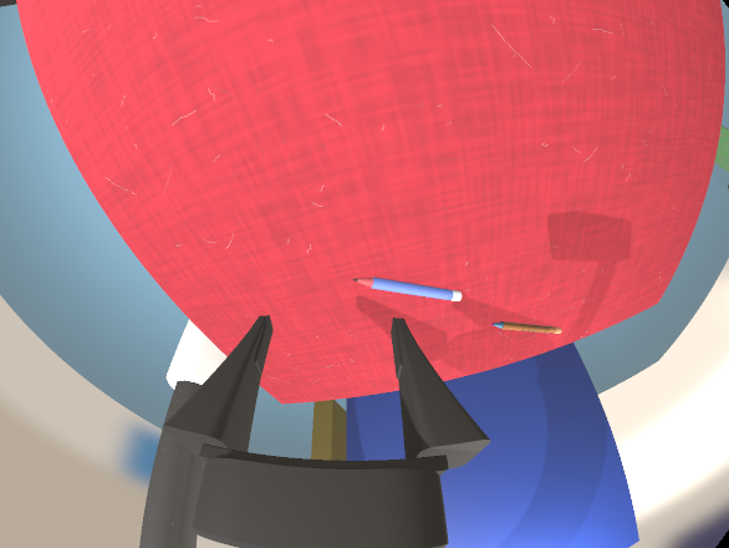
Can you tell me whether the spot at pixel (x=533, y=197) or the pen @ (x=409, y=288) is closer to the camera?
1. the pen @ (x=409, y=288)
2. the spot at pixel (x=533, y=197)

2

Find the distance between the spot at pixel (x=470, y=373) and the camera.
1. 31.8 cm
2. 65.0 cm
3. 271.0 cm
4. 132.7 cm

1

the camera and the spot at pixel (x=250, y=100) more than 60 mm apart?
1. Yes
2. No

1

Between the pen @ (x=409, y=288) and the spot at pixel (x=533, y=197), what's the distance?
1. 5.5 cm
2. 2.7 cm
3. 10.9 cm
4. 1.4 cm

3

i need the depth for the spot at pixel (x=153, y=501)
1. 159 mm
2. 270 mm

1

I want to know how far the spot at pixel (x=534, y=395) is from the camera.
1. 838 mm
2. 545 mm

2

